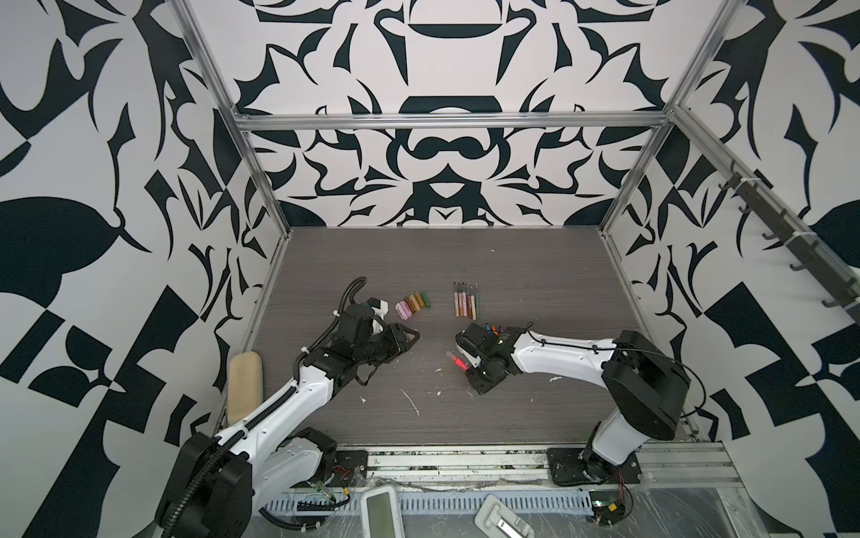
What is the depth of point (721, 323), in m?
0.799
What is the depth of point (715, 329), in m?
0.787
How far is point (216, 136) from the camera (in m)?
0.886
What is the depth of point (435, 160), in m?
1.073
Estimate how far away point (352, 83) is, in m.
0.884
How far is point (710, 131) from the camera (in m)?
0.817
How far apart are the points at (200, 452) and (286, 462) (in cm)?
18.3
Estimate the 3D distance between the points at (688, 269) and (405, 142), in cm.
85.1
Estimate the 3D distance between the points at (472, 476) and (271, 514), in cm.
42.6
